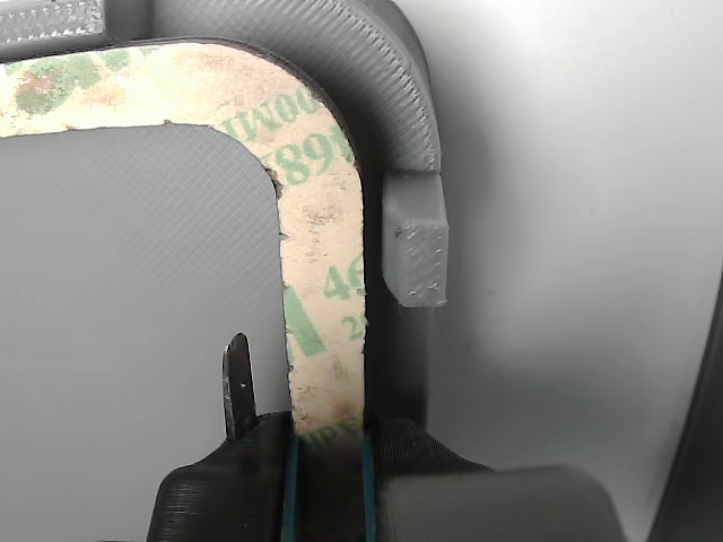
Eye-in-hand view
i need the depth for the point at (460, 374)
Answer in centimetres.
Answer: About 19.6 cm
i need the depth for the point at (618, 82)
Answer in centimetres.
Answer: About 15.9 cm
i need the depth for the point at (528, 272)
Answer in centimetres.
Answer: About 18.2 cm
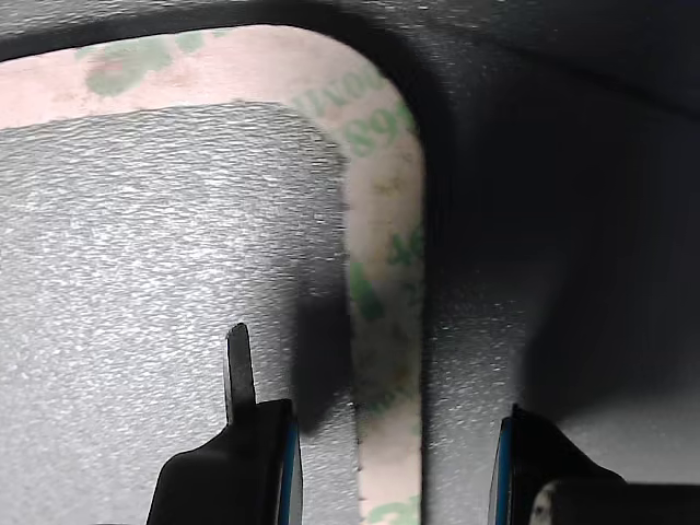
i need the depth for the point at (143, 310)
Answer in centimetres.
Answer: About 12.2 cm
i need the depth for the point at (224, 164)
Answer in centimetres.
Answer: About 10.9 cm
i need the depth for the point at (71, 186)
Answer in centimetres.
Answer: About 11.1 cm
